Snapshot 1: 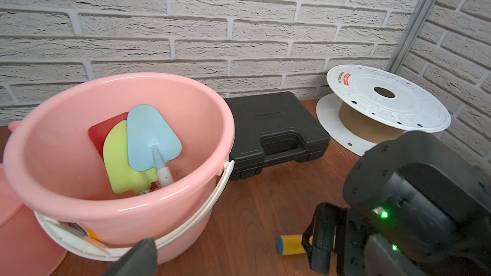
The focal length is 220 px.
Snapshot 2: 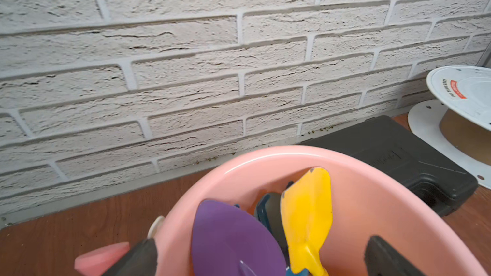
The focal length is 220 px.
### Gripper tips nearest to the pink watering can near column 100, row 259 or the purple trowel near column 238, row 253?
The purple trowel

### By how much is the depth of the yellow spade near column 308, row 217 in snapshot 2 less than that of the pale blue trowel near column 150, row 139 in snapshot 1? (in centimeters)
13.7 centimeters

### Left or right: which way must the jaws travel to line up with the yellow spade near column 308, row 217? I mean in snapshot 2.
Right

